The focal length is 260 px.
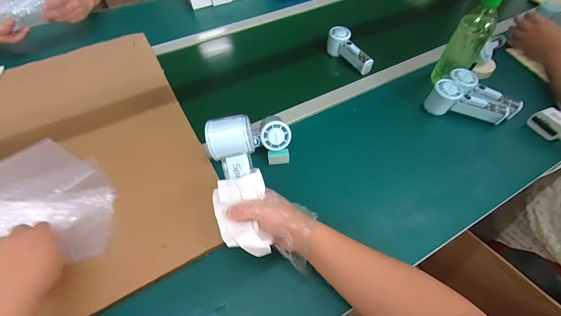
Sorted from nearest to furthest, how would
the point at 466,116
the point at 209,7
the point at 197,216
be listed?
the point at 197,216
the point at 466,116
the point at 209,7

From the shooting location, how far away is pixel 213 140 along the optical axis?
35.5cm

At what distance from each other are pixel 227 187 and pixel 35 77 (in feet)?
2.26

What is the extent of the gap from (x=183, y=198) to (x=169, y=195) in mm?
27

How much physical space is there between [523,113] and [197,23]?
38.61 inches

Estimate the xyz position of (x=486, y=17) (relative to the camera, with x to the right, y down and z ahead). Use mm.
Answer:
(404, -275, 519)

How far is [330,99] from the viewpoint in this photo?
0.83 m

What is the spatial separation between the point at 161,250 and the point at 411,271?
367 millimetres

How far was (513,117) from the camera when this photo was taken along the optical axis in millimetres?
546

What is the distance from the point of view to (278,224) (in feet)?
1.15

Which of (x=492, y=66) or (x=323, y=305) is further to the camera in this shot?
(x=492, y=66)

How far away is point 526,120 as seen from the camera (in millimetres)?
553

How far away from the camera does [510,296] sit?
28.44 inches

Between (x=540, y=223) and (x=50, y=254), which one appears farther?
(x=540, y=223)

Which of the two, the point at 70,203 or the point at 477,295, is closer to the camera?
the point at 70,203

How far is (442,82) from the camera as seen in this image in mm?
550

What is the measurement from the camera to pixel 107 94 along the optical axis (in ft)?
2.18

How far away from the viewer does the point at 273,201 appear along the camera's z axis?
37.7 cm

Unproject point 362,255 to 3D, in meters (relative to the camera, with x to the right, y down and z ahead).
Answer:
(0.111, 0.132, 0.358)

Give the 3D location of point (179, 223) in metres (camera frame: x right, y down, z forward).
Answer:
(-0.167, 0.108, 0.437)

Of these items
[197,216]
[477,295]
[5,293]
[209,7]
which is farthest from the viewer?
[209,7]

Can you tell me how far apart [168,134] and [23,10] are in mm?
586

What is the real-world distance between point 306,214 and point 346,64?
1.657 feet
